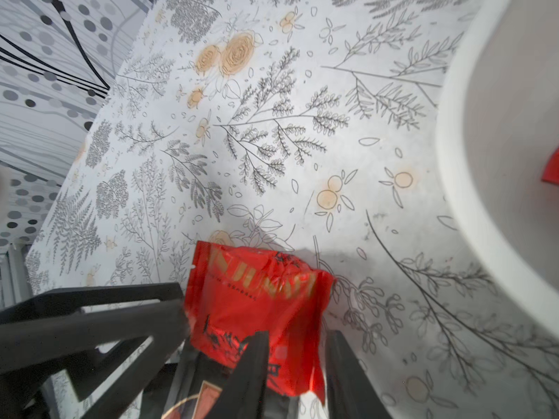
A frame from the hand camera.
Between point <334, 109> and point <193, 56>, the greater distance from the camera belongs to point <193, 56>.
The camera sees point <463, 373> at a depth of 90 millimetres.
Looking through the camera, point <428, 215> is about 108 millimetres away.
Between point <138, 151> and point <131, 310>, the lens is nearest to point <131, 310>.
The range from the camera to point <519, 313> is 85 millimetres.
